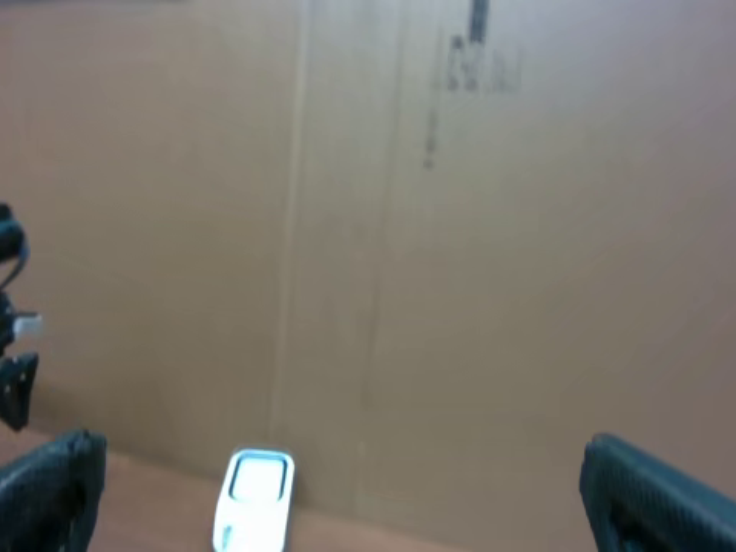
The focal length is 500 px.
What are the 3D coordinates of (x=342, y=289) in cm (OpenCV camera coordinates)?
(-3.6, 1.8, 70.3)

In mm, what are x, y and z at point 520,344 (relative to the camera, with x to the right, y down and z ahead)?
(193, 87, 641)

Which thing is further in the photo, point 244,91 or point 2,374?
point 244,91

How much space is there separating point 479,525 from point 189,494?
426 millimetres

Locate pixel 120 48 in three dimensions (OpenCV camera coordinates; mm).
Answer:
(-399, -367, 777)

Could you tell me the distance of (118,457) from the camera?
0.818 meters

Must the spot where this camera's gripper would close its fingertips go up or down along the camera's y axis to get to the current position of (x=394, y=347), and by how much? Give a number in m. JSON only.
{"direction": "down", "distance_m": 0.064}

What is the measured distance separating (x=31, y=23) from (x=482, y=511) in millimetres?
1067

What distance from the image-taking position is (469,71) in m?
0.624

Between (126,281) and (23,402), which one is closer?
(23,402)

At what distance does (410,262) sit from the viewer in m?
0.672

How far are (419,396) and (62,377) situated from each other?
0.660 meters

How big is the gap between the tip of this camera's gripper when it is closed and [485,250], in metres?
0.573

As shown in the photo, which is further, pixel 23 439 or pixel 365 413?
pixel 23 439

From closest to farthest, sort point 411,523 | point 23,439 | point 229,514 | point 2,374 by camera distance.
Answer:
point 2,374, point 229,514, point 411,523, point 23,439

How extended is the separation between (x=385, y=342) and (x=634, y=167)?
0.373 metres

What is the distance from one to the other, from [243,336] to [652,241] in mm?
565

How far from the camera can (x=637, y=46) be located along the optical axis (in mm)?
572

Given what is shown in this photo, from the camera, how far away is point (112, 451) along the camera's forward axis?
33.04 inches

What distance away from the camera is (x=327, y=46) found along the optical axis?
67.6 cm

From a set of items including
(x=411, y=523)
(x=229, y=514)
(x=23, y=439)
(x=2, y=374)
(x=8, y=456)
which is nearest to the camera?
(x=2, y=374)

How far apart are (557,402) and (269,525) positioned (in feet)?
1.280

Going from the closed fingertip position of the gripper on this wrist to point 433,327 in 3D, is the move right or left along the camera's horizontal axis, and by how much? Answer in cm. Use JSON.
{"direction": "right", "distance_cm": 9.1}

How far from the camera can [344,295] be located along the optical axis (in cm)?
70.4

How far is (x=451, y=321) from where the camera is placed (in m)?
0.664

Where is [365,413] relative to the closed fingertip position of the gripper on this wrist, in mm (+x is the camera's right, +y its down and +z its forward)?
(1, 162, 618)

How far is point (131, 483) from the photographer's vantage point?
2.466 ft
